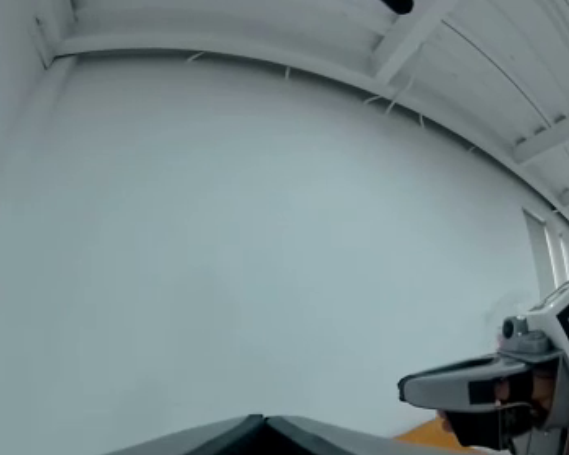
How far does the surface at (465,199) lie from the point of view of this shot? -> about 1.94 m
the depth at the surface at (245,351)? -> about 0.88 m
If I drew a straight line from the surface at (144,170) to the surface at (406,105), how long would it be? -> about 2.05 m
